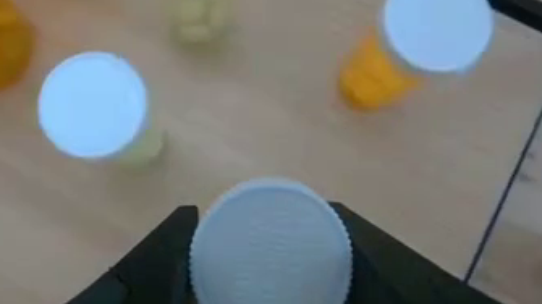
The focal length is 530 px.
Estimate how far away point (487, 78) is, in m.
0.184
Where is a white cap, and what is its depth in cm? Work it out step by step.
Position in the image: (271, 246)
Edges: (191, 263), (350, 263)
Apparent size = 350 − 191 = 159 px
Actual size ≈ 2.5 cm
Depth = focal length × actual size / apparent size = 530 × 2.5 / 159 = 8.3 cm
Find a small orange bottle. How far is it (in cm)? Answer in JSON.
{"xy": [429, 39], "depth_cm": 12.3}
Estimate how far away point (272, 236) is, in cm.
8.6
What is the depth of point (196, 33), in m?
0.182
